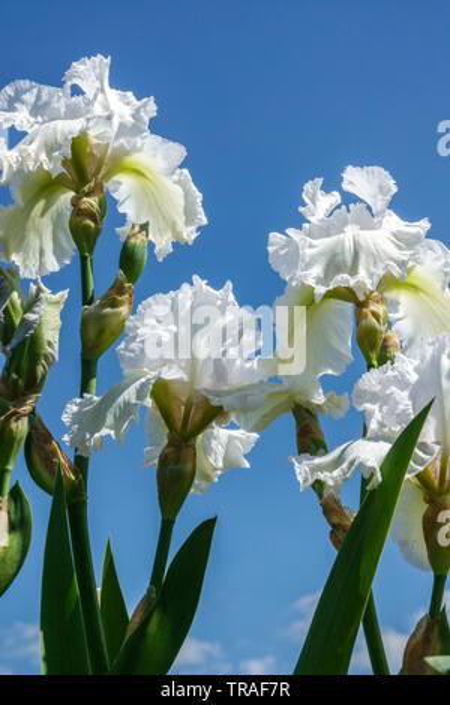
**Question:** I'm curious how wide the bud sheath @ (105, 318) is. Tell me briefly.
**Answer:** The bud sheath @ (105, 318) measures 2.4 centimetres across.

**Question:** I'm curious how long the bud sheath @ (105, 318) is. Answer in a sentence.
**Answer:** Based on the photo, the length of the bud sheath @ (105, 318) is estimated at 4.8 centimetres.

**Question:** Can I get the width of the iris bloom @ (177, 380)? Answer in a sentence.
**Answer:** A grasp on the iris bloom @ (177, 380) requires a jaw opening of about 11.9 centimetres.

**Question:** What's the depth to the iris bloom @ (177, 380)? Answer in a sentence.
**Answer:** By my estimate, the iris bloom @ (177, 380) is 74.6 centimetres from the camera.

